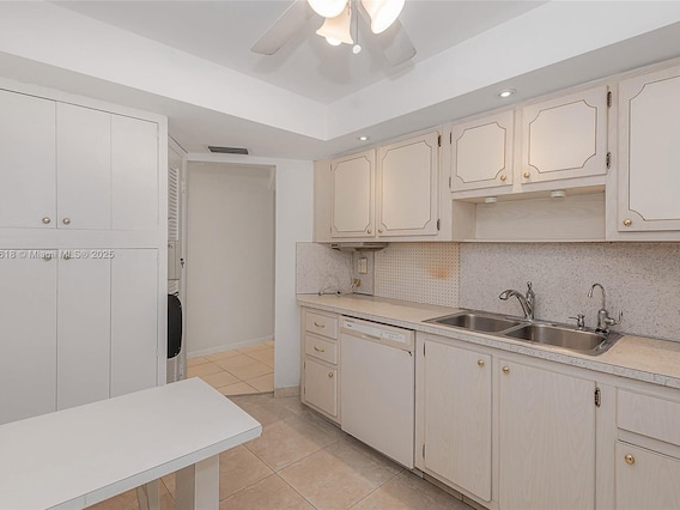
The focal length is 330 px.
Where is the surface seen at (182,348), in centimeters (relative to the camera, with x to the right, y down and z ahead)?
(-144, 86, 308)

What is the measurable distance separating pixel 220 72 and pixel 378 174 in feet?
4.29

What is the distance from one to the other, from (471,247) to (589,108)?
109 cm

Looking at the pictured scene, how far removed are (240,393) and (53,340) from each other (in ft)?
5.77

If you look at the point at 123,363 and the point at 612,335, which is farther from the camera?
the point at 123,363

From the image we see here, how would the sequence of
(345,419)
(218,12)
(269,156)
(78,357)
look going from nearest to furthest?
(218,12) < (78,357) < (345,419) < (269,156)

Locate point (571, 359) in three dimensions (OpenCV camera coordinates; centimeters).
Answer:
(101, 46, 144)

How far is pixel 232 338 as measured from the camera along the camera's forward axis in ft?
15.1

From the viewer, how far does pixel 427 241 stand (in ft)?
7.78

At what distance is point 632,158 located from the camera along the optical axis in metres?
1.52

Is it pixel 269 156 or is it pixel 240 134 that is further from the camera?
pixel 269 156

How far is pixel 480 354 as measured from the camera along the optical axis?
176 centimetres

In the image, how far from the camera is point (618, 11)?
1.38 meters

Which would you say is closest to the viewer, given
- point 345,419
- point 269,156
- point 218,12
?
point 218,12

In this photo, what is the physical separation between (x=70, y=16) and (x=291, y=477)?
277 centimetres

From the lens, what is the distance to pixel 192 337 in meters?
4.24

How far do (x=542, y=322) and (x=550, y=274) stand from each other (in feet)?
0.99

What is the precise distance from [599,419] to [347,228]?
2.10m

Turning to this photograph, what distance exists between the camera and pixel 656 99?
1.45 metres

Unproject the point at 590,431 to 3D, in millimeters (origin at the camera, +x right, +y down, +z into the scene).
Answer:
(1066, 750, 1407)

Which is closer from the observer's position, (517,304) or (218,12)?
(218,12)

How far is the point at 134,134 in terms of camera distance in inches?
83.1

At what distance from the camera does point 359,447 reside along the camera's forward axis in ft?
7.89
